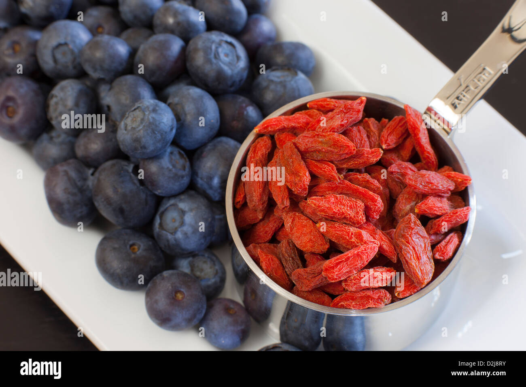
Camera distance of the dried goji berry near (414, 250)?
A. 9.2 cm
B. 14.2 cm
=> B
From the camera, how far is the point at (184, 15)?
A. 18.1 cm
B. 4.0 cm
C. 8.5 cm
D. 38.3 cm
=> A
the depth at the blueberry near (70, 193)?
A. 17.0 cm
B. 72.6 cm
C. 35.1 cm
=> A
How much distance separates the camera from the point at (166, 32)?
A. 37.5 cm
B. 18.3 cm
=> B
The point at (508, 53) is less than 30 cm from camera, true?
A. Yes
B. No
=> A
